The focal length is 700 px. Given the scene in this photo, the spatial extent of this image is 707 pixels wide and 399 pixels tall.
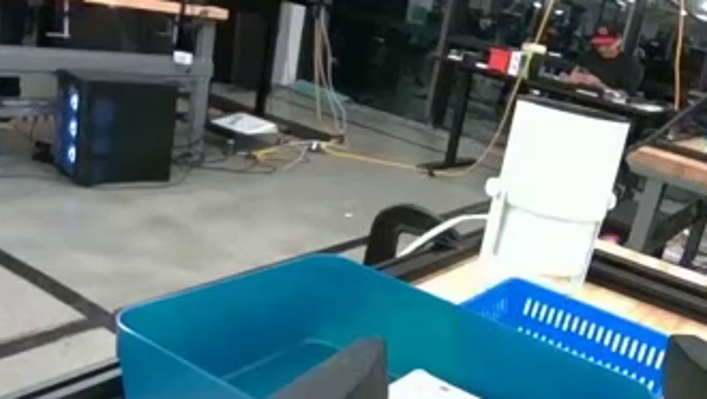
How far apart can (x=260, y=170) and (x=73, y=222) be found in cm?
123.1

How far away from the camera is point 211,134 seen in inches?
153.43

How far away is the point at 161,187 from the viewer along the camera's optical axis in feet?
11.314

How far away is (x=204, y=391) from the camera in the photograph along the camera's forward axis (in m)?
0.335

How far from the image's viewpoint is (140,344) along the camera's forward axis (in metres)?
0.356

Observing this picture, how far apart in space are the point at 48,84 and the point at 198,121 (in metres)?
0.663

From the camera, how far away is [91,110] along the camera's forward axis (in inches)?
124.43

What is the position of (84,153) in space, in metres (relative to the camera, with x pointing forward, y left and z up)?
(3.211, 1.128, 0.188)

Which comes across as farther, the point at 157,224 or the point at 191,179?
the point at 191,179

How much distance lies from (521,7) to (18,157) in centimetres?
283.2

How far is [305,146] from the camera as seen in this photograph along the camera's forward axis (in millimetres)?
4358

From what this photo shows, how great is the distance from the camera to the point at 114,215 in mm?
2990

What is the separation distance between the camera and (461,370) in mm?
459

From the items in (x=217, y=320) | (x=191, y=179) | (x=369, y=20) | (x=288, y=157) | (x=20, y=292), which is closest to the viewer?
(x=217, y=320)

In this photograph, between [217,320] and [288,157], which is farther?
[288,157]

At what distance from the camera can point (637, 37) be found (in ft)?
12.387

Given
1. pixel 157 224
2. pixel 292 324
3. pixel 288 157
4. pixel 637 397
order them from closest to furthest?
pixel 637 397, pixel 292 324, pixel 157 224, pixel 288 157

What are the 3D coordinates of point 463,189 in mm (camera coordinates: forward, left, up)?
(4042, -653, 55)

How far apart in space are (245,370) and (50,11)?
3.323 metres

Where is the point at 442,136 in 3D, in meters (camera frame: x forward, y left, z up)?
(4.590, -0.596, 0.413)

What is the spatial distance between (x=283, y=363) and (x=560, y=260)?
0.952 feet

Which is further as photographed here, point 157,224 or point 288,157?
point 288,157

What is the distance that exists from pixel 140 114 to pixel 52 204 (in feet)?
1.815
